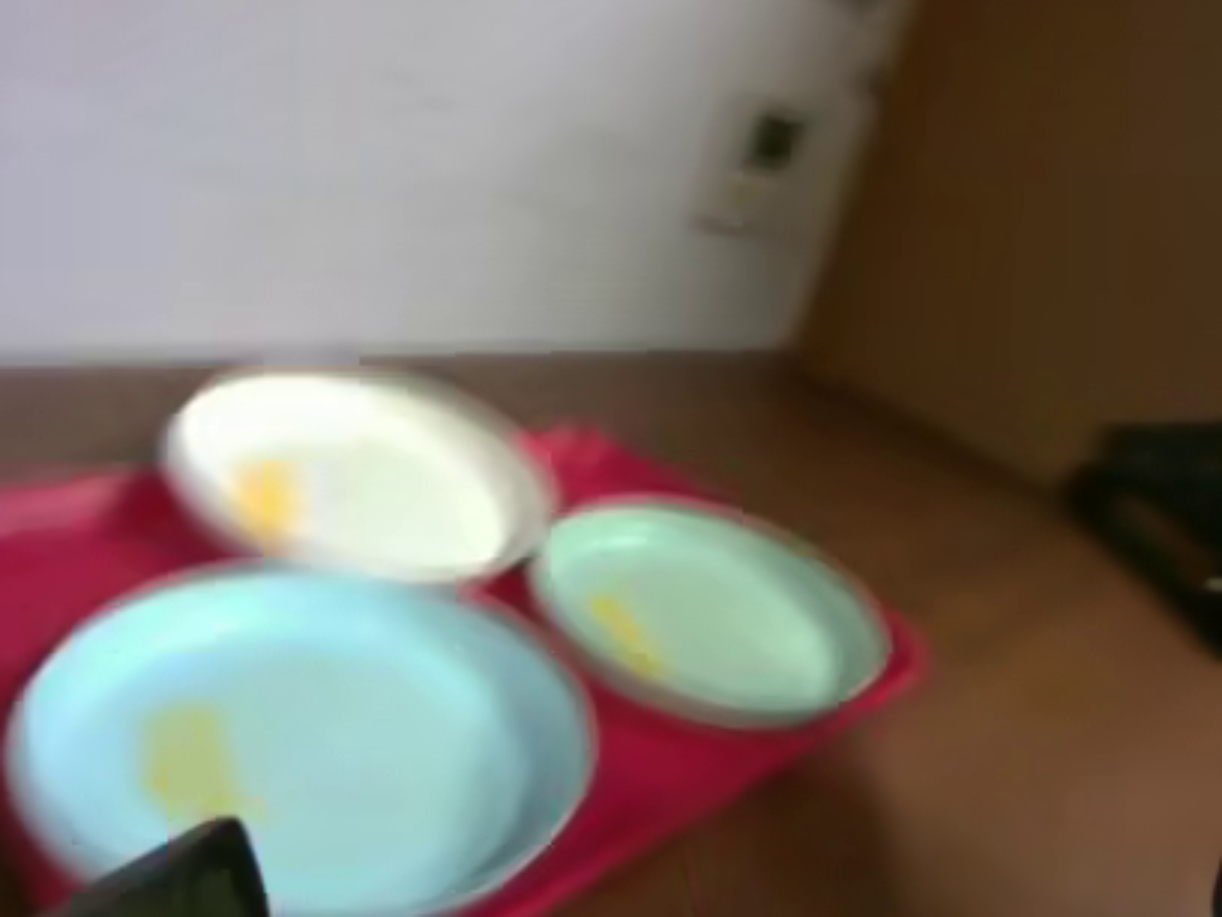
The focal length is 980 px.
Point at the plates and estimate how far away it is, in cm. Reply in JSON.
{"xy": [298, 735], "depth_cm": 35.3}
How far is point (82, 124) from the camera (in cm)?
51.2
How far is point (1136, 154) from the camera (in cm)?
88.7
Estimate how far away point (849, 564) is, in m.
0.644
